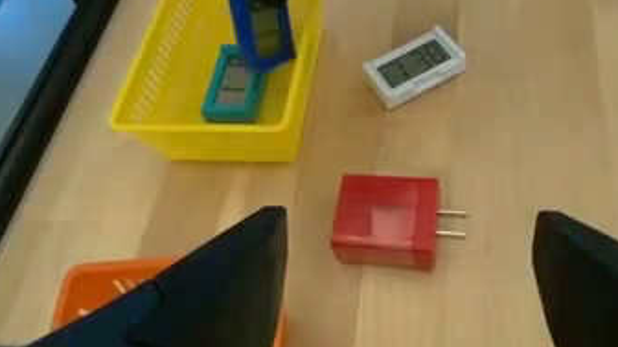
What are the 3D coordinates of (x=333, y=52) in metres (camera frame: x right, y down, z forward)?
(0.019, -0.089, 0.431)

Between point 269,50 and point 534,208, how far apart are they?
7.51 inches

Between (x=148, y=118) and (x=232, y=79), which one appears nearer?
(x=148, y=118)

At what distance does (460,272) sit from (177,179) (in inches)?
7.57

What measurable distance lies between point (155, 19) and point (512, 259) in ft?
0.90

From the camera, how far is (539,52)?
39.1 cm

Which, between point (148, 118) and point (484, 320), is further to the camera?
point (148, 118)

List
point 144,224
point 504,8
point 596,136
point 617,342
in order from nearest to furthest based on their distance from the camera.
1. point 617,342
2. point 596,136
3. point 144,224
4. point 504,8

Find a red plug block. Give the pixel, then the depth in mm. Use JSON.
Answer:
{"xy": [385, 217], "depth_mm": 324}

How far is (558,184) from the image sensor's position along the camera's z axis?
33.8cm

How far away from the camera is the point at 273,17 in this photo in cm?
37.6

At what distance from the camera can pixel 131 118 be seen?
0.38 m

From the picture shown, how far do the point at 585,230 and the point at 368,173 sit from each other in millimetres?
279

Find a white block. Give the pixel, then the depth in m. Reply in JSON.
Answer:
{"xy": [416, 63], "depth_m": 0.393}

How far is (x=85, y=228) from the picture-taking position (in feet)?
1.30

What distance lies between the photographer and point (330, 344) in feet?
1.06

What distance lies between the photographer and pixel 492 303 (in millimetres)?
313

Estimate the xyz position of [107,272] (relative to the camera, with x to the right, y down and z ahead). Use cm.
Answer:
(-10.1, 4.9, 31.1)

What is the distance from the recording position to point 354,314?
327 mm
